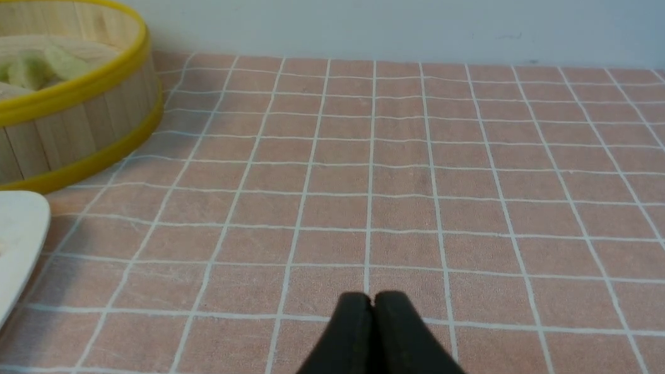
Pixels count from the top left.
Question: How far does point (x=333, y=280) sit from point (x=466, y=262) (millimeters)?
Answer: approximately 86 millimeters

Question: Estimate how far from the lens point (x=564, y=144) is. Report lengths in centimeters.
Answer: approximately 48 centimeters

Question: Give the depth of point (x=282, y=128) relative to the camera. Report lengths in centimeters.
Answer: approximately 51 centimeters

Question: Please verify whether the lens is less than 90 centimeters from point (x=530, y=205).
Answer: yes

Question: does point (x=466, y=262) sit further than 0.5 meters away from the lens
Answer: no

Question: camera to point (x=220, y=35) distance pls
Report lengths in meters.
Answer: approximately 0.63 meters

